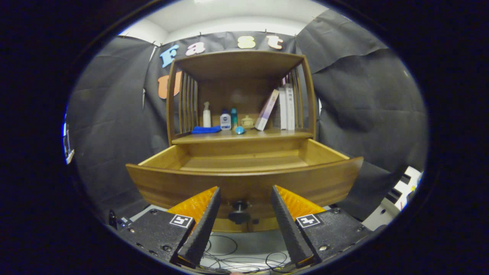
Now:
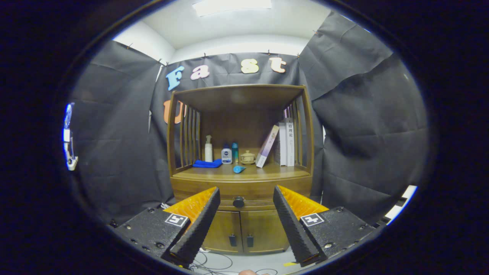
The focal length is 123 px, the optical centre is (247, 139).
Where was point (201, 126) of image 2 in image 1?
[199, 94]
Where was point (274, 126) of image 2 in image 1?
[274, 91]
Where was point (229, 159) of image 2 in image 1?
[228, 125]
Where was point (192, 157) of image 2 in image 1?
[191, 125]
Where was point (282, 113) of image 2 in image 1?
[281, 81]
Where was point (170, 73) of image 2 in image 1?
[165, 51]
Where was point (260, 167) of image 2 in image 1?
[261, 130]
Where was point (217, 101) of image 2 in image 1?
[217, 67]
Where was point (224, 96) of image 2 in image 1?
[225, 61]
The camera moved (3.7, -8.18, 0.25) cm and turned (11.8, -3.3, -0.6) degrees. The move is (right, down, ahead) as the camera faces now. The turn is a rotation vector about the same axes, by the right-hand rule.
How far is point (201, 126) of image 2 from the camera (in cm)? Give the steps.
Match in image 1: (199, 94)
Lens distortion: too large to triangulate
Depth by eye ≈ 74.5 cm
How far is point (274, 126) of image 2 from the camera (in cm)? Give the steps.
Match in image 1: (274, 91)
Lens distortion: too large to triangulate
Depth by eye ≈ 58.7 cm
